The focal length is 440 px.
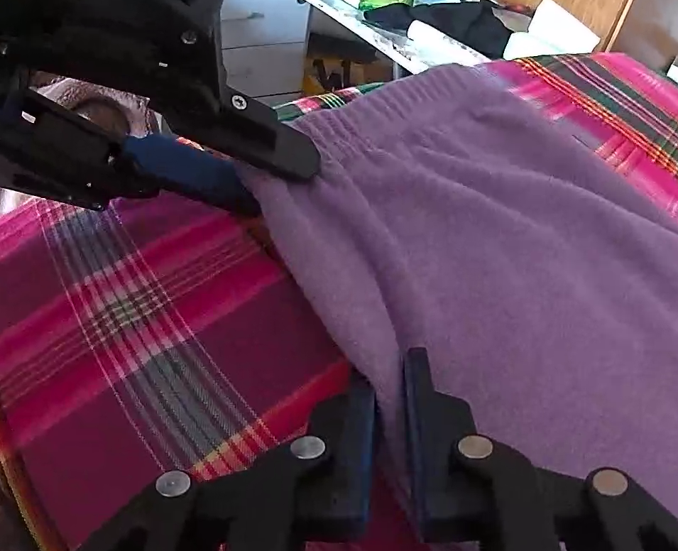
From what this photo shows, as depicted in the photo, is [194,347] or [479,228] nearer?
[194,347]

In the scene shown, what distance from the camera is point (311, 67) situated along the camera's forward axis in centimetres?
116.5

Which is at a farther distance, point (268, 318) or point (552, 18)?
point (552, 18)

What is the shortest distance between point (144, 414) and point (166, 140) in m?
0.095

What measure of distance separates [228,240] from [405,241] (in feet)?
0.218

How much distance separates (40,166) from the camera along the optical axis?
0.421 ft

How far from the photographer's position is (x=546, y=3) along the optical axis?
1.836 ft

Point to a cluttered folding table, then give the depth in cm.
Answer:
(388,23), 64.5 cm

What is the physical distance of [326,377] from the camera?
0.134 m

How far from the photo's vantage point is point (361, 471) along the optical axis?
79 mm

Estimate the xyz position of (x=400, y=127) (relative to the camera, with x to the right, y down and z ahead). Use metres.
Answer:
(0.026, -0.065, 0.181)

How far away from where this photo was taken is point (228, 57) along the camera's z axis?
0.881 metres

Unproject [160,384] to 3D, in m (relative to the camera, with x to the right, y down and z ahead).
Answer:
(-0.056, 0.034, 0.124)

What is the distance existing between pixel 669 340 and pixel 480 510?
12.4 centimetres

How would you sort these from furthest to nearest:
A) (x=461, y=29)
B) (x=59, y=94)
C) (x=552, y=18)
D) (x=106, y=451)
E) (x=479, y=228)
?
(x=461, y=29) → (x=552, y=18) → (x=59, y=94) → (x=479, y=228) → (x=106, y=451)

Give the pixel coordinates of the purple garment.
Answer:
(573,289)

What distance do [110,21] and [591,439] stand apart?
0.179 metres

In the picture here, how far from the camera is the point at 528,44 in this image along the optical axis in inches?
23.79

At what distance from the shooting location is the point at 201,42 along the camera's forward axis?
0.092m
